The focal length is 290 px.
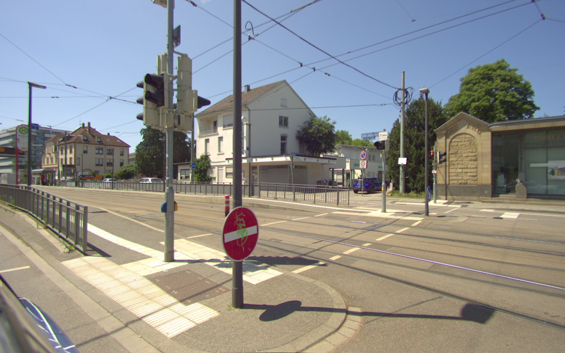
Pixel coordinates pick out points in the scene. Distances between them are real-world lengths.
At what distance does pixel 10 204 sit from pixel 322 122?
33829 mm

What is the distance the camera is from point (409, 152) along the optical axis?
21.7 metres

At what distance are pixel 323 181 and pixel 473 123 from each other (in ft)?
65.3

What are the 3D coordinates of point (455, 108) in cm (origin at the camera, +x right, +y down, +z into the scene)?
(1957, -717, 3234)

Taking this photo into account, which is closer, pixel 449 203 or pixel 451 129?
pixel 449 203

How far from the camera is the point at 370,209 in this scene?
44.2 ft

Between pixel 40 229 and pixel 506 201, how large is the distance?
2097 centimetres

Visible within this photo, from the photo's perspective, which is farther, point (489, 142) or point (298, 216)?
point (489, 142)

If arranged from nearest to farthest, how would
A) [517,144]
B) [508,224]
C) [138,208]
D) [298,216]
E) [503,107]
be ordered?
[508,224] < [298,216] < [138,208] < [517,144] < [503,107]

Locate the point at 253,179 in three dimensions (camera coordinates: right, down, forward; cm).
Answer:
(-295, 48, 3497)

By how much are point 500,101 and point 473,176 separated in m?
17.8

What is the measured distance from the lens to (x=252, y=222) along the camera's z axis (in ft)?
32.3

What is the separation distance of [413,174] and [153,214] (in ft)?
57.2

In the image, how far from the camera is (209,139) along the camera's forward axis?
40.3 metres

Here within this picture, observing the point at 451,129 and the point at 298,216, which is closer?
the point at 298,216

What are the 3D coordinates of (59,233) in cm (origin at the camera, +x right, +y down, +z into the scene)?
(-507, 131, 681)

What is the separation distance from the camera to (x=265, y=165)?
33320 mm

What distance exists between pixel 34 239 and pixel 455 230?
10.9 meters

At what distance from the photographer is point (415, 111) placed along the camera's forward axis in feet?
69.9

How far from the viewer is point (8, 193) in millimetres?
12585

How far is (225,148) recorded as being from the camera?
125 feet

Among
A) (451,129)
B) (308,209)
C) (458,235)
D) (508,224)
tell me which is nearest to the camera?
(458,235)

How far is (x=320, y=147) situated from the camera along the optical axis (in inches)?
1488
